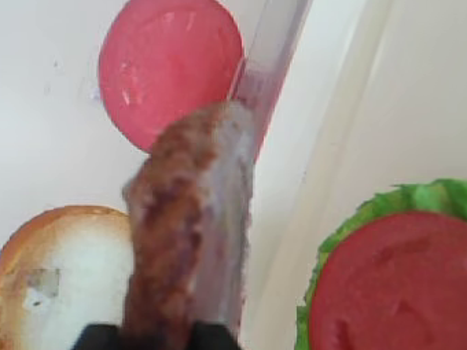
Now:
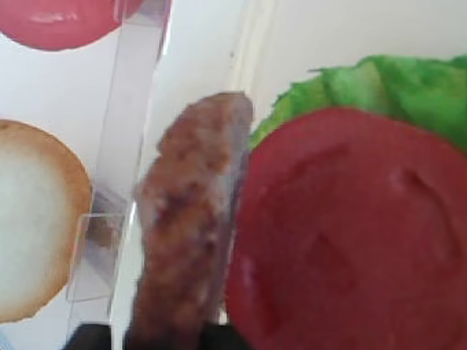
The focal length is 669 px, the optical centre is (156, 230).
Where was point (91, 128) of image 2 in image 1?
hidden
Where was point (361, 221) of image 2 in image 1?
[438, 292]
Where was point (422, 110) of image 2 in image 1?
out of view
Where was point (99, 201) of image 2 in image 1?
hidden
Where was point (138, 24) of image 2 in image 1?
hidden
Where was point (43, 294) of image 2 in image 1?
out of view
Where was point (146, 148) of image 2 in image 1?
hidden
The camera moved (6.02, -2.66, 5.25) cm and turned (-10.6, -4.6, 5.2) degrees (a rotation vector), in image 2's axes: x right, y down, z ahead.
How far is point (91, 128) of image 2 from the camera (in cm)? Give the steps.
In image 1: hidden, so can't triangulate
Estimated depth ≈ 33.3 cm
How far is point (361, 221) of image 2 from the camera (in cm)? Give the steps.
In image 1: (438, 292)
Lens distortion: small
With the camera's turn undone = (438, 292) rotated by (10.6, 4.6, -5.2) degrees = (504, 138)
Disparity in x = 504 - 361 = 143 px
Pixels from centre = 504 - 156 = 348 px
Depth = (focal length * move right - pixels from centre * move ahead) / disparity = (669 * 6.02 - 348 * 5.25) / 143 = (4027.38 - 1827) / 143 = 2200.38 / 143 = 15.4 cm
